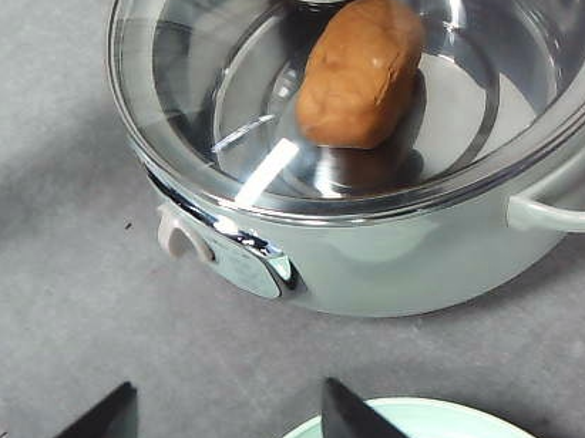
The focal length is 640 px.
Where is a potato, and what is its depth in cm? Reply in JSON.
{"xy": [355, 94], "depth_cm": 31.9}
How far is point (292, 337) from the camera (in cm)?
38.2
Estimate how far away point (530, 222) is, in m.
0.253
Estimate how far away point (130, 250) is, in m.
0.442
